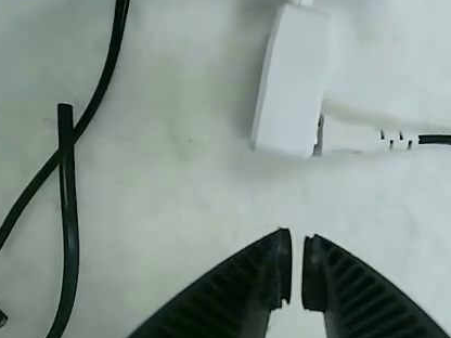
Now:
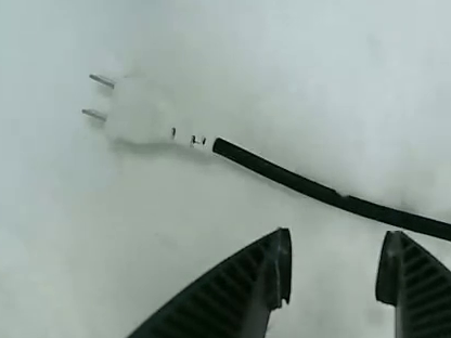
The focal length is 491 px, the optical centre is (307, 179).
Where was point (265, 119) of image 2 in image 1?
out of view
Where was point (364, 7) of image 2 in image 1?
out of view
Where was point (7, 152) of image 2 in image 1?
out of view
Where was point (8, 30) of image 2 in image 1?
out of view
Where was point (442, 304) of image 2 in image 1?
on the gripper
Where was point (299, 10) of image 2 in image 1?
out of view
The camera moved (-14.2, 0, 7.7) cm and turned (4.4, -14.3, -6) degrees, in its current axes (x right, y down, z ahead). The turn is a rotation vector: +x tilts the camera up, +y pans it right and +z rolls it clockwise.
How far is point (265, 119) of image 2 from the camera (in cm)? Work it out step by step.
In image 1: out of view, so can't triangulate
Depth by eye ≈ 17.9 cm
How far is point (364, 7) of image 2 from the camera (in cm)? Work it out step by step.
In image 1: out of view, so can't triangulate
Depth by eye ≈ 16.2 cm
